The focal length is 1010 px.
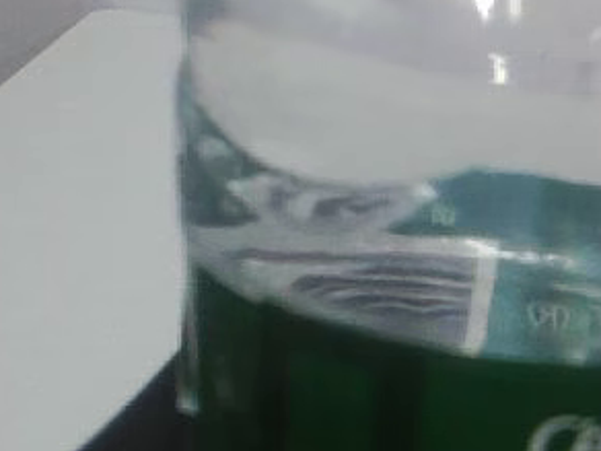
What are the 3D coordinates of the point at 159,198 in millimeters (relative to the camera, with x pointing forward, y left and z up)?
(551, 74, 15)

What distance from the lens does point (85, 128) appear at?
63.0cm

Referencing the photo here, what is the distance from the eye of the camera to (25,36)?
33.84 inches

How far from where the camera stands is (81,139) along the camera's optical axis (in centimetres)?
61.3

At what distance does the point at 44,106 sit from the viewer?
2.150 ft

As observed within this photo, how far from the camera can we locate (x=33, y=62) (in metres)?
0.731

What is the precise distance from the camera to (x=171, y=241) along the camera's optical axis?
19.97 inches

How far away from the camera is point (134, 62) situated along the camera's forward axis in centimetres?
74.9

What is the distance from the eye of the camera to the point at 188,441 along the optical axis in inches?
3.66

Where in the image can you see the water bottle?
(484, 184)
